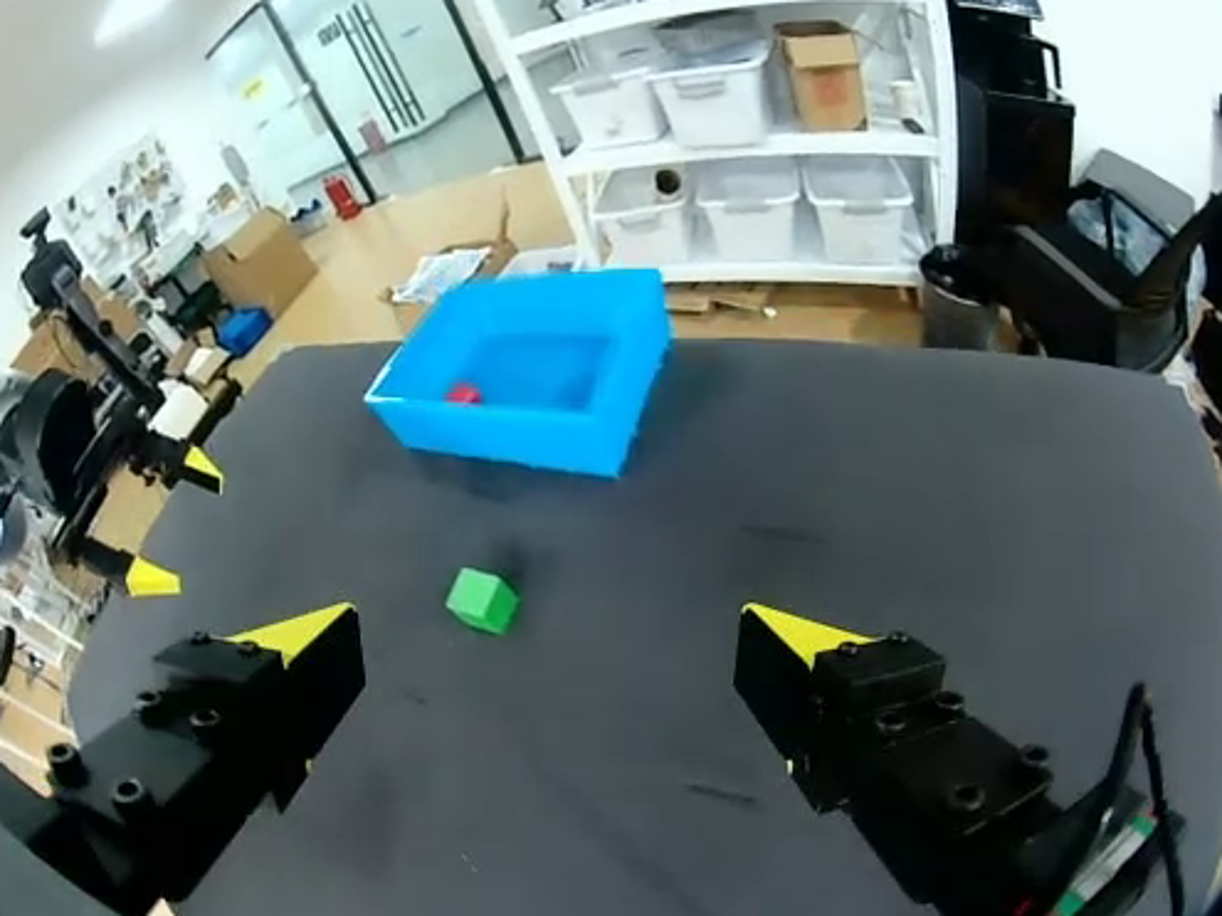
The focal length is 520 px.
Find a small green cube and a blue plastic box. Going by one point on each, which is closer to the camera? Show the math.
Small green cube: at (482, 601), depth ~ 30.8 cm
Blue plastic box: at (559, 354), depth ~ 49.0 cm
Depths: 30.8 < 49.0
Answer: small green cube
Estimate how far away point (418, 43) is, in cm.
271.5
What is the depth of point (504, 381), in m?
0.491
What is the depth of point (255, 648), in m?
0.069
